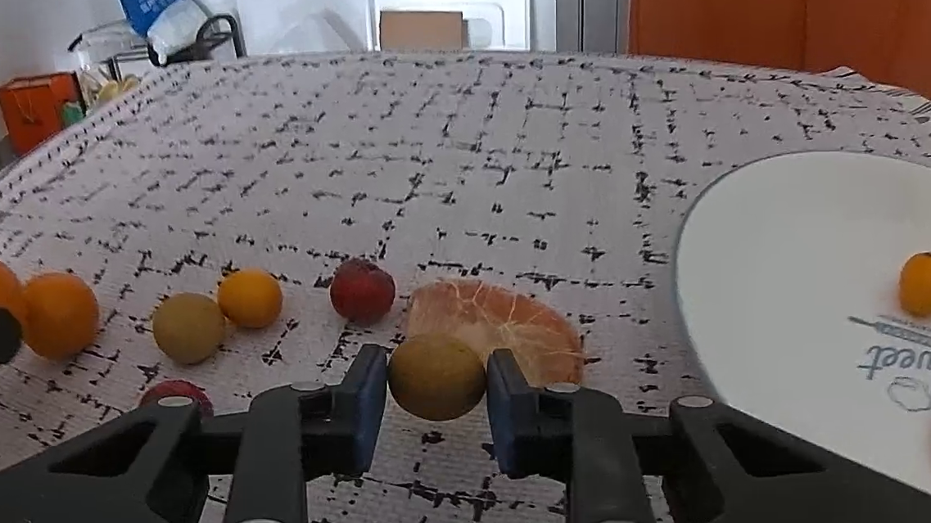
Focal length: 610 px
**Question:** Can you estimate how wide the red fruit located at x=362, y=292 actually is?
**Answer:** The red fruit located at x=362, y=292: about 0.024m.

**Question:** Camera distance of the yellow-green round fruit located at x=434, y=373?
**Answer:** The yellow-green round fruit located at x=434, y=373 sits about 0.125m away.

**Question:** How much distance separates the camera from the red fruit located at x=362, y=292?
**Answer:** The camera is 0.222m from the red fruit located at x=362, y=292.

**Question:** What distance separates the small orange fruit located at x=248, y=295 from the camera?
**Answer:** 0.223m from the camera.

